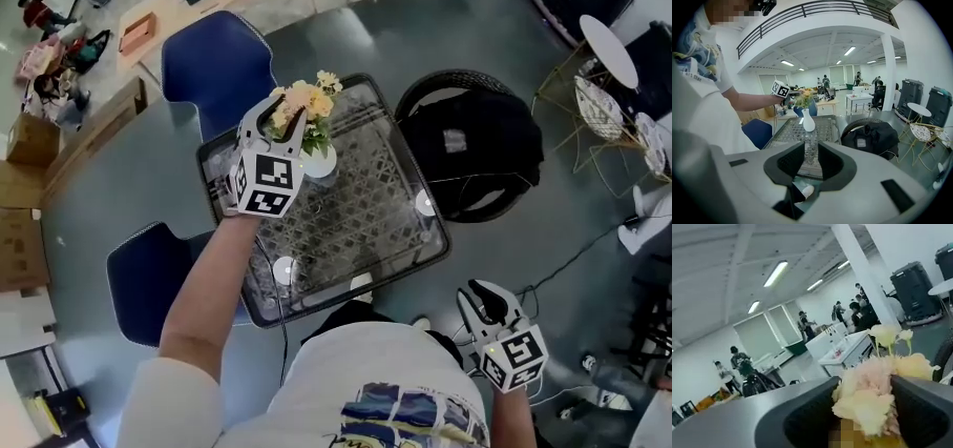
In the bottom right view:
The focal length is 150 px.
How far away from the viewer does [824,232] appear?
2.836 metres

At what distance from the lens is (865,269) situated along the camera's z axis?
2.231m

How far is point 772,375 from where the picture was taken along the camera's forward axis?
3.907 metres

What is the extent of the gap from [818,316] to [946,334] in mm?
5265

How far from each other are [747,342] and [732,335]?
0.609 meters

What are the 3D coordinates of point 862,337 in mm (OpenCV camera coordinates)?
(671, 34, 1945)

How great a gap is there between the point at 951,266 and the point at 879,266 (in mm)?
3049

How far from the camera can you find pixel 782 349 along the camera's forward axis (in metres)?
6.402

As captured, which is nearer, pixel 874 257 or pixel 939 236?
pixel 939 236

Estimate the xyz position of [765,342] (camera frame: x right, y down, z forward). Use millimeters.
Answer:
(-1908, 278, 6294)

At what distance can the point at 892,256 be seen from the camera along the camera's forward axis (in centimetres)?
243.9

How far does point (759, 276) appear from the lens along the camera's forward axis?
3775mm

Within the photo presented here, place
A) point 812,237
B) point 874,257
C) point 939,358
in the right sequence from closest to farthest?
1. point 939,358
2. point 812,237
3. point 874,257

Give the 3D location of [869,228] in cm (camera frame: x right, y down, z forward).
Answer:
(110.8, -236.6, 250.7)

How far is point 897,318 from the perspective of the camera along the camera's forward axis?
2618 mm

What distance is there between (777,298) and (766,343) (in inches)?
72.73

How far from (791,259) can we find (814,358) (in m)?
3.108

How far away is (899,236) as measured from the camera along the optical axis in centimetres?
211.7

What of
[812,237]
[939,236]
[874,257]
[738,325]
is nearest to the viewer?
[939,236]

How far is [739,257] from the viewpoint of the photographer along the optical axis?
2304mm

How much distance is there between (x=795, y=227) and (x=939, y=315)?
2984 mm

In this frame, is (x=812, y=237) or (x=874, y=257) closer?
(x=812, y=237)

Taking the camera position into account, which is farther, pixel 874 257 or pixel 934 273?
pixel 874 257
